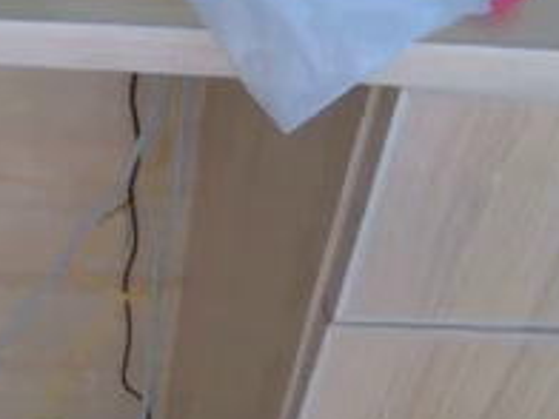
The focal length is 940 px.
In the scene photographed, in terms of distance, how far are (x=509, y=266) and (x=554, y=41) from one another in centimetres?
10.3

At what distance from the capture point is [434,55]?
317mm

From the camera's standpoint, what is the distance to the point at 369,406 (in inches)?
17.61

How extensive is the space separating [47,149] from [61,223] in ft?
0.299

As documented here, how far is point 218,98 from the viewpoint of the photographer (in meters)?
0.729

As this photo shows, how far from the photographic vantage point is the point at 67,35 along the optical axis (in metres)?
0.297

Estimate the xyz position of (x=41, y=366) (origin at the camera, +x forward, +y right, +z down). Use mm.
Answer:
(1044, -271, 181)

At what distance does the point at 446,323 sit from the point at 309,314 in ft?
0.196

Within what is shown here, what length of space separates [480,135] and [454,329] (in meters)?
0.107

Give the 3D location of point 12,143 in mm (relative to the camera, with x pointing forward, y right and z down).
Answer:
(841, -245, -60)

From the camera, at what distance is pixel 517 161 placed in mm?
356

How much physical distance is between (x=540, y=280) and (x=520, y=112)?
91mm

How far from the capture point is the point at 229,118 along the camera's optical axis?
2.172ft

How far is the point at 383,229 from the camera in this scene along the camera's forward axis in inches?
14.59

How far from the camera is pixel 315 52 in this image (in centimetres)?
25.2

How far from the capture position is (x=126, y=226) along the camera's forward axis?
0.905m

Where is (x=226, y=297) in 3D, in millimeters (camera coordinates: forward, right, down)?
(648, -36, 62)

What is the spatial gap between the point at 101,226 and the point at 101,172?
0.206 feet
